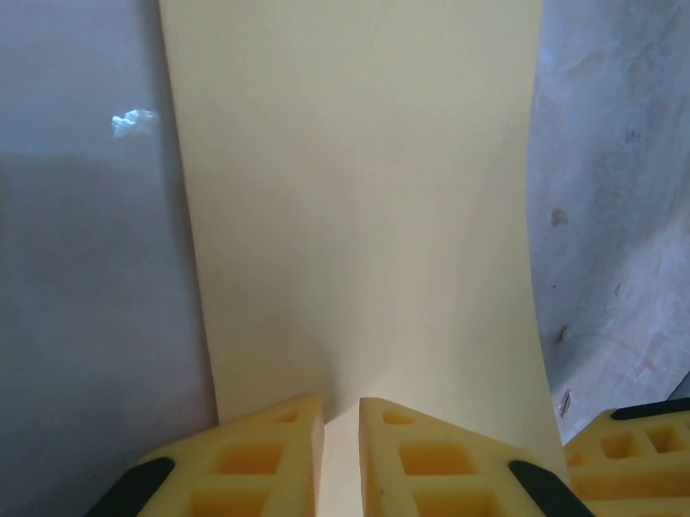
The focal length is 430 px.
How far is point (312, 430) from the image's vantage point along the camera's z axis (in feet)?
0.248

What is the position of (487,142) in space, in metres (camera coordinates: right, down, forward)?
(0.037, -0.030, 0.105)

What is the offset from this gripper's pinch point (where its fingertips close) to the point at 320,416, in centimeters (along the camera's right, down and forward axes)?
(-0.4, -0.2, -0.6)

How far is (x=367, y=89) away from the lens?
3.10 inches

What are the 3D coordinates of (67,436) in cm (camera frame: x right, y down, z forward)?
(-4.1, 2.6, 6.3)

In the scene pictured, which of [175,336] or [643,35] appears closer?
[175,336]

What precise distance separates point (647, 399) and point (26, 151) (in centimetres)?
35.6

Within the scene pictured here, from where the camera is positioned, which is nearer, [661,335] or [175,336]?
[175,336]

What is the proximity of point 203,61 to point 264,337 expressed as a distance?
0.047 metres

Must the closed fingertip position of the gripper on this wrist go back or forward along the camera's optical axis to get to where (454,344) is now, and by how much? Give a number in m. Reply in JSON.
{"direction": "forward", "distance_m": 0.024}

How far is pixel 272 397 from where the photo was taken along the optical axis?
0.277 feet

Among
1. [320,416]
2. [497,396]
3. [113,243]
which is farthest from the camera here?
[497,396]

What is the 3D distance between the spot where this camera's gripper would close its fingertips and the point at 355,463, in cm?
2.0

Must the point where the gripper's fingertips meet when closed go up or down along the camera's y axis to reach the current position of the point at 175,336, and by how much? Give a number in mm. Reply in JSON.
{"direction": "up", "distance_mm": 22}

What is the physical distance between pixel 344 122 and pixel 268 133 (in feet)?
0.051

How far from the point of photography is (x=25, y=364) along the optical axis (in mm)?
58

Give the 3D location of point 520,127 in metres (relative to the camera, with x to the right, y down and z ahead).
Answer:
(0.048, -0.036, 0.112)

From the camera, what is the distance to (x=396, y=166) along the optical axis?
8.8 cm

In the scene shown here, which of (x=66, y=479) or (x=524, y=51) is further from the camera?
(x=524, y=51)

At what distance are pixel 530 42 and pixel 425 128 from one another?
0.144ft

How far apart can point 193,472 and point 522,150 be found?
0.108m

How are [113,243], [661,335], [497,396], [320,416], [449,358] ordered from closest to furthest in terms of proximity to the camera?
1. [113,243]
2. [320,416]
3. [449,358]
4. [497,396]
5. [661,335]

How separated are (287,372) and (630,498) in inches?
3.51

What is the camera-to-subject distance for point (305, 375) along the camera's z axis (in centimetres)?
8.8

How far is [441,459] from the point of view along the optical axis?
7.3 cm

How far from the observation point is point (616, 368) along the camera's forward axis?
0.223 meters

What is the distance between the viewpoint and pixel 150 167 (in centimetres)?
6.1
